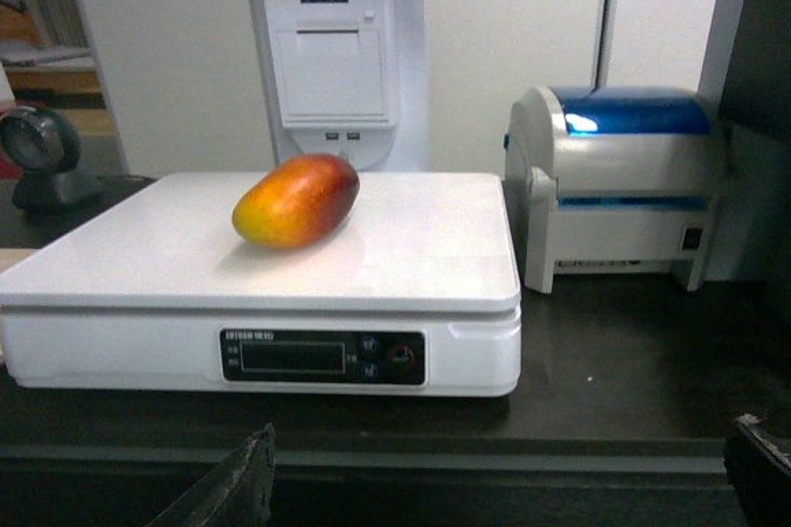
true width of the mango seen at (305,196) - 2 in
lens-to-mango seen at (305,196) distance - 15 in
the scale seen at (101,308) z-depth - 14 in
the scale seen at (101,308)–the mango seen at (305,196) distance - 6 in
